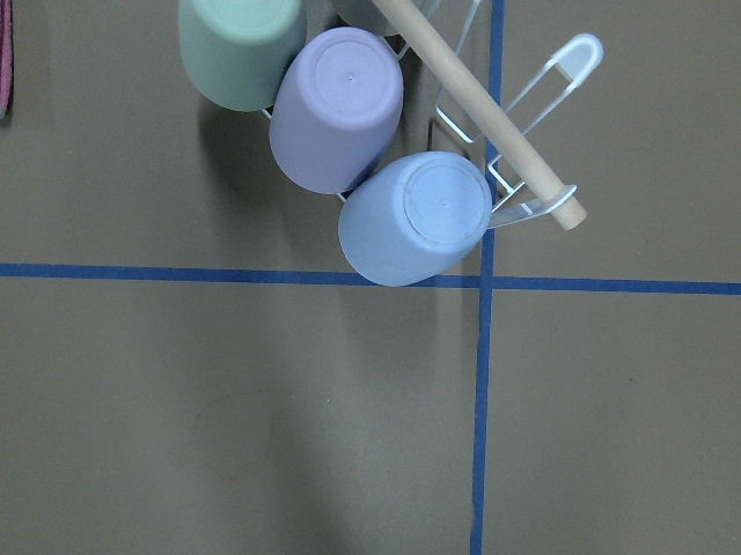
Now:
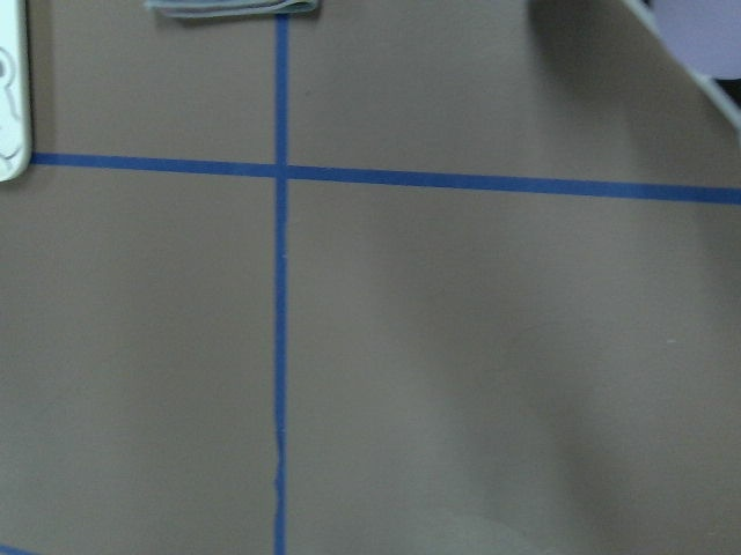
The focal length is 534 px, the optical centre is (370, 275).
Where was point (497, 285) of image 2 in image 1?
[188, 362]
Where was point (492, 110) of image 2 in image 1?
[173, 211]
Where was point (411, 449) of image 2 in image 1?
[118, 528]
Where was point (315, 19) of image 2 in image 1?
[8, 127]
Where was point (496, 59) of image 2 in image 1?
[172, 169]
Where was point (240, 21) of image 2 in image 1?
out of view
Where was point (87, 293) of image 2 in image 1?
out of view
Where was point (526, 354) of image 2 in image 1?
[218, 422]
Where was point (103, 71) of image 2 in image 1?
out of view
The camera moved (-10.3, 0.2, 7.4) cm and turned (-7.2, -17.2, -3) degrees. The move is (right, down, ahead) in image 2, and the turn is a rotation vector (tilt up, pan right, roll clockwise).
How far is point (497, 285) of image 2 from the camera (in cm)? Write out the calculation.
Match in image 1: (188, 362)
Lens distortion: small
Corrected for the turn = (188, 362) rotated by (7.2, 17.2, 3) degrees = (354, 286)
Disparity in x = 354 - 497 = -143 px
Pixels from centre = 354 - 370 = -16 px
Depth = (focal length · move right - pixels from centre · move ahead) / disparity = (534 · (-10.3) - (-16) · 7.4) / (-143) = (-5500.2 - (-118.4)) / (-143) = -5381.8 / (-143) = 37.6 cm
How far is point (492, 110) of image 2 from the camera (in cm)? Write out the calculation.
Match in image 1: (173, 211)
Lens distortion: small
Corrected for the turn = (173, 211) rotated by (7.2, 17.2, 3) degrees = (344, 141)
Disparity in x = 344 - 492 = -148 px
Pixels from centre = 344 - 370 = -26 px
Depth = (focal length · move right - pixels from centre · move ahead) / disparity = (534 · (-10.3) - (-26) · 7.4) / (-148) = (-5500.2 - (-192.4)) / (-148) = -5307.8 / (-148) = 35.9 cm
